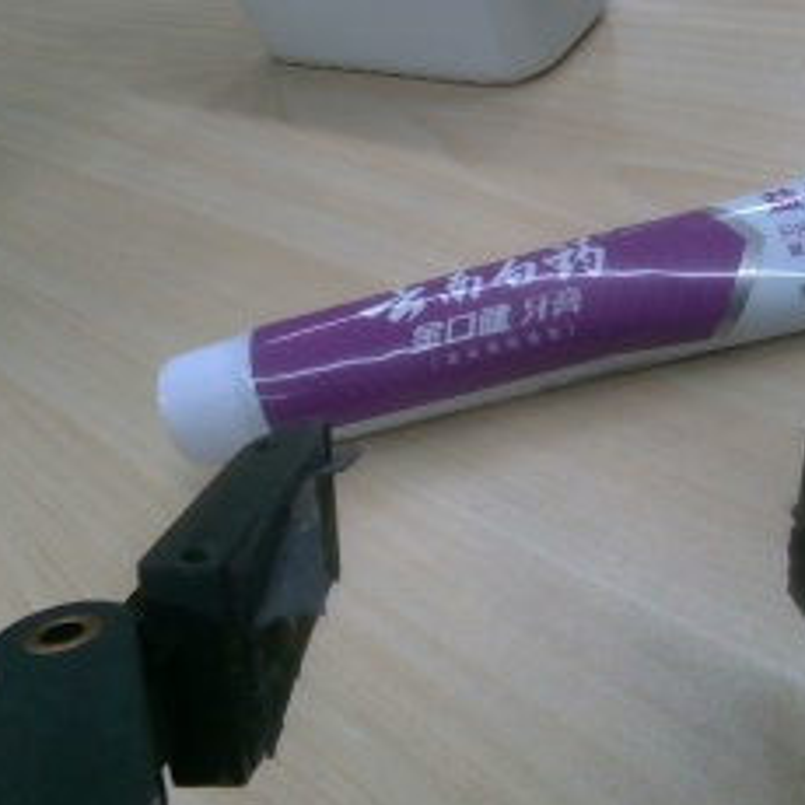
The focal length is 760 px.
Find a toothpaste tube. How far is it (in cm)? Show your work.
Position in the image: (610, 299)
Opposite edges: (592, 235), (622, 364)
Size in pixels = sqrt((622 - 592)**2 + (364 - 235)**2) = 132 px
Actual size ~ 2.9 cm
Distance from the camera = focal length * actual size / size in pixels = 760 * 2.9 / 132 = 16.7 cm
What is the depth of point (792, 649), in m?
0.135
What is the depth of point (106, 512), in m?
0.192
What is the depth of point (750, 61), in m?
0.242
